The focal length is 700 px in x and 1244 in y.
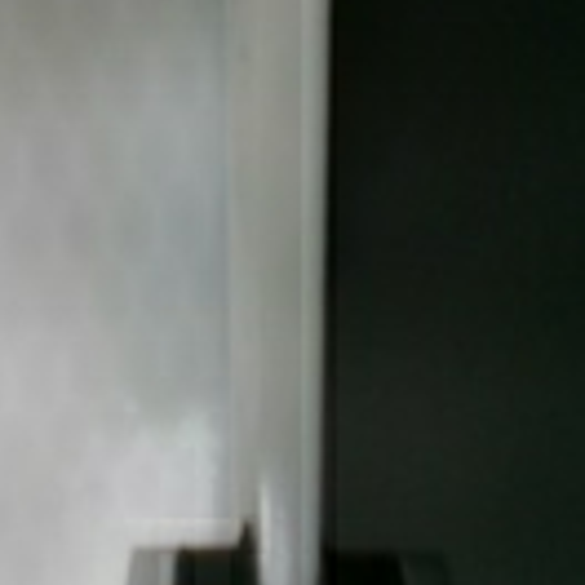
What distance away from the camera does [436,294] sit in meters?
0.118

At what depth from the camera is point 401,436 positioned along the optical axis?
12.3 cm

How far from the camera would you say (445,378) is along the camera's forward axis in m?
0.122

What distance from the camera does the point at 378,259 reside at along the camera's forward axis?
0.115 metres

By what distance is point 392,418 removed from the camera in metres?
0.122

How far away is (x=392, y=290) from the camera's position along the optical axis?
0.383ft
